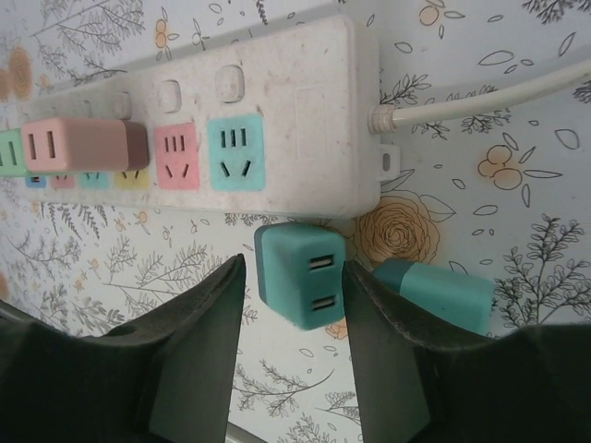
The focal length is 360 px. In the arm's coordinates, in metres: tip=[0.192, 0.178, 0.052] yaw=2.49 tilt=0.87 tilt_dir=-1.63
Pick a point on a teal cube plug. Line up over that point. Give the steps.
Teal cube plug: pixel (300, 286)
Going straight down, the gripper lands at: (298, 264)
Offset right in the image ~ 0.001 m
Offset up in the image ~ -0.009 m
Image right, in the arm's axes = (cos(yaw), sin(yaw)) = (cos(2.49), sin(2.49)) = (-0.795, 0.606)
Image up, in the arm's axes = (-sin(yaw), cos(yaw)) = (-0.606, -0.795)
Move = offset right * image right + offset up * image up = 0.001 * (-0.795, 0.606) + (-0.009) * (-0.606, -0.795) = (0.005, 0.008) m
Target = tip + move = (0.192, 0.178) + (0.005, 0.008) = (0.197, 0.186) m
Distance to move = sqrt(0.005**2 + 0.008**2) = 0.009 m
Lined up before the move (within 0.02 m)? 0.009 < 0.02, so yes
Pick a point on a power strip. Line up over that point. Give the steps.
Power strip: pixel (277, 101)
Going straight down, the gripper lands at: (298, 264)
Offset right in the image ~ -0.015 m
Offset up in the image ~ 0.067 m
Image right, in the arm's axes = (cos(yaw), sin(yaw)) = (cos(2.49), sin(2.49)) = (-0.795, 0.606)
Image up, in the arm's axes = (-sin(yaw), cos(yaw)) = (-0.606, -0.795)
Move = offset right * image right + offset up * image up = -0.015 * (-0.795, 0.606) + 0.067 * (-0.606, -0.795) = (-0.029, -0.062) m
Target = tip + move = (0.192, 0.178) + (-0.029, -0.062) = (0.163, 0.116) m
Distance to move = sqrt((-0.029)**2 + (-0.062)**2) = 0.068 m
Lined up before the move (within 0.02 m)? 0.068 >= 0.02, so no
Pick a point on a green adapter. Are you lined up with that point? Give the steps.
Green adapter: pixel (6, 152)
Going straight down, the gripper lands at: (298, 264)
Offset right in the image ~ -0.161 m
Offset up in the image ~ 0.047 m
Image right, in the arm's axes = (cos(yaw), sin(yaw)) = (cos(2.49), sin(2.49)) = (-0.795, 0.606)
Image up, in the arm's axes = (-sin(yaw), cos(yaw)) = (-0.606, -0.795)
Move = offset right * image right + offset up * image up = -0.161 * (-0.795, 0.606) + 0.047 * (-0.606, -0.795) = (0.100, -0.135) m
Target = tip + move = (0.192, 0.178) + (0.100, -0.135) = (0.292, 0.043) m
Distance to move = sqrt(0.100**2 + (-0.135)**2) = 0.168 m
Lined up (within 0.02 m)? 0.168 >= 0.02, so no
